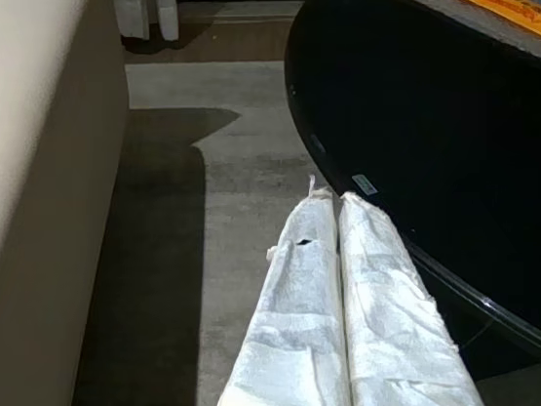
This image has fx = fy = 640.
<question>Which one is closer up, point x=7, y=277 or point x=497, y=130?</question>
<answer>Point x=7, y=277.</answer>
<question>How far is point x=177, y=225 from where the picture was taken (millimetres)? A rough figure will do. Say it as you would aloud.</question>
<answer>One thousand one hundred two millimetres.</answer>
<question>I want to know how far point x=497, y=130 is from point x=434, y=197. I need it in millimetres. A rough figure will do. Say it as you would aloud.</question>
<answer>One hundred twenty-one millimetres.</answer>
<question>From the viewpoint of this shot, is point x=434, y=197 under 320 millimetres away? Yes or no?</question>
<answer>No.</answer>
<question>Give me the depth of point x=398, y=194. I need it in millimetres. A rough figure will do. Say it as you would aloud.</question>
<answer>Four hundred ninety-three millimetres.</answer>
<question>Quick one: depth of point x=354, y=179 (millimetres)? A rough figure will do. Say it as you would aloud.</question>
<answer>Five hundred seven millimetres.</answer>
